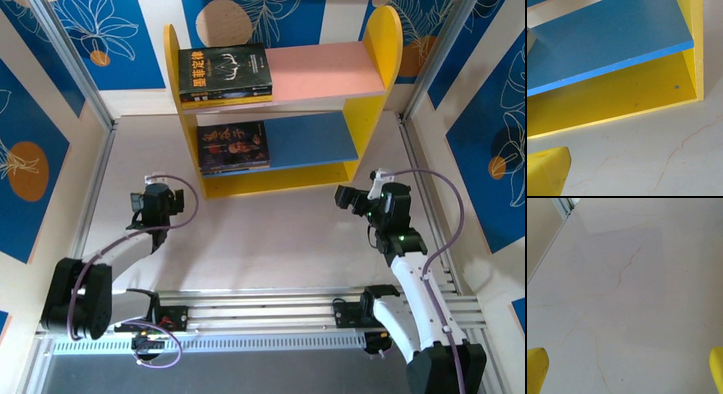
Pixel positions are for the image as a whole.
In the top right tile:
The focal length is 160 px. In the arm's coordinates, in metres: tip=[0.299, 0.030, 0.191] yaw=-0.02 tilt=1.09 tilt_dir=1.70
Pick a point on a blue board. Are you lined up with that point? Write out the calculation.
Blue board: pixel (607, 41)
Going straight down, the gripper lands at: (682, 186)
Error right in the image: about -0.073 m
Error up in the image: about 0.175 m
Image right, in the arm's axes = (cos(yaw), sin(yaw)) = (cos(-0.02), sin(-0.02)) = (1.000, -0.020)
Image up, in the arm's axes = (-sin(yaw), cos(yaw)) = (0.020, 1.000)
Move = error right * image right + error up * image up = -0.073 * (1.000, -0.020) + 0.175 * (0.020, 1.000) = (-0.069, 0.176) m
Target = tip + move = (0.299, 0.030) + (-0.069, 0.176) = (0.230, 0.206) m
Length of the move = sqrt((-0.069)^2 + 0.176^2) = 0.189 m
Lined up (within 0.02 m)? 0.189 >= 0.02, so no
